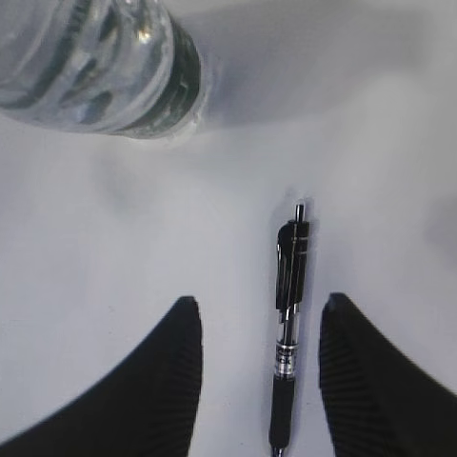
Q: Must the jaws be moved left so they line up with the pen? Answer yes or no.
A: No.
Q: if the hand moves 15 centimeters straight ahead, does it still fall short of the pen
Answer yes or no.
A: No.
